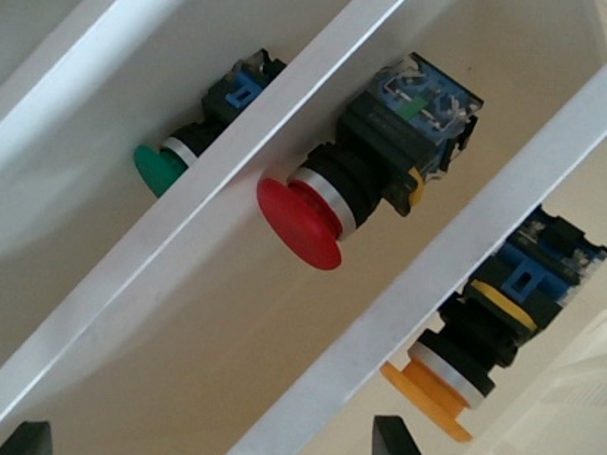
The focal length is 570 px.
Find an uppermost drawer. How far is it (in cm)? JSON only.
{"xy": [482, 241], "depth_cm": 14.7}
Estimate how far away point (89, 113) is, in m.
0.220
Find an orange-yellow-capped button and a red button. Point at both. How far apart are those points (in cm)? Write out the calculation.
Orange-yellow-capped button: at (424, 389), depth ~ 18.5 cm
Red button: at (300, 220), depth ~ 19.2 cm
Gap in the image plane ~ 6.8 cm
Depth gap = 19.2 - 18.5 = 0.7 cm
Total distance = sqrt(gap in the image plane**2 + depth gap**2) = sqrt(6.8**2 + 0.7**2) = 6.8 cm
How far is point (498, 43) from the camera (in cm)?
23.1
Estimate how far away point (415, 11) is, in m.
0.183
